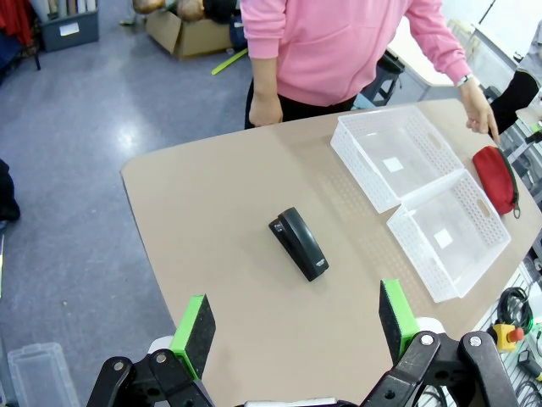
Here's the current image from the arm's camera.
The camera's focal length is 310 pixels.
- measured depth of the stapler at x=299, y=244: 46.6 cm
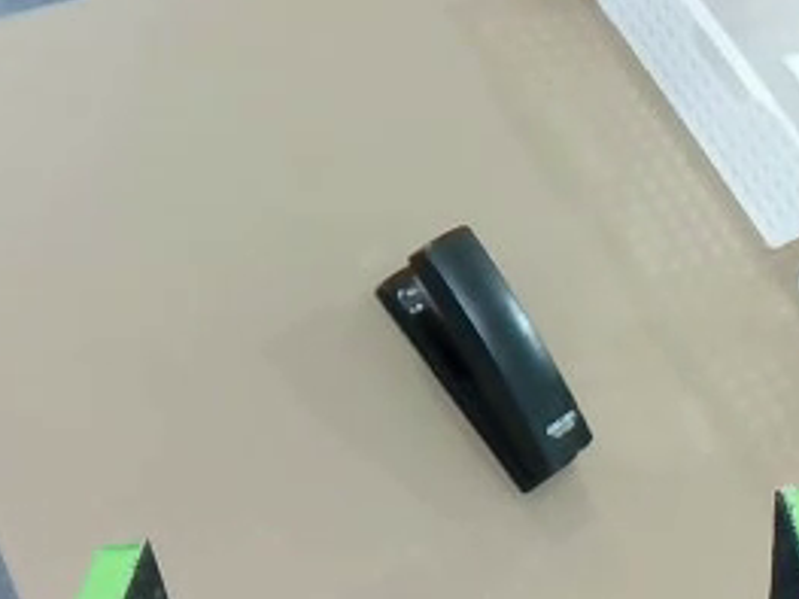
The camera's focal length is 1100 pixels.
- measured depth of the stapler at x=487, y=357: 46.5 cm
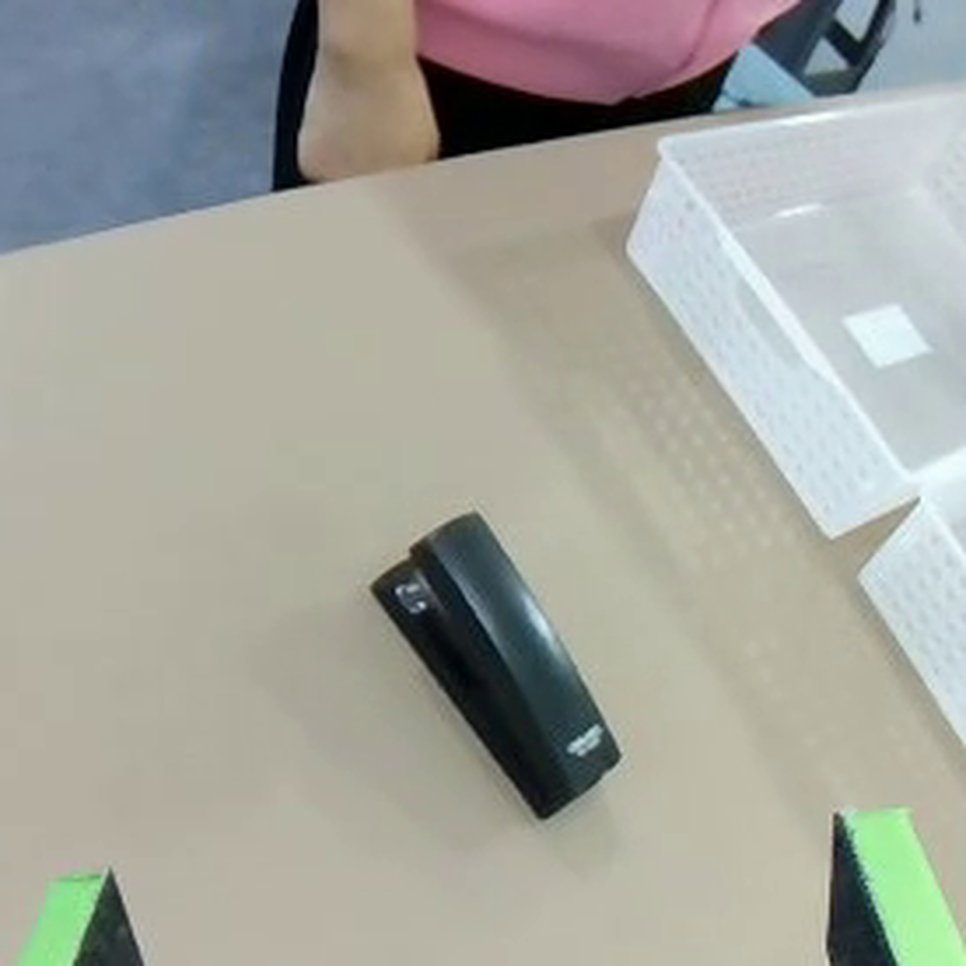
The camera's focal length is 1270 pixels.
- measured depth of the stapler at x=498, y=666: 46.6 cm
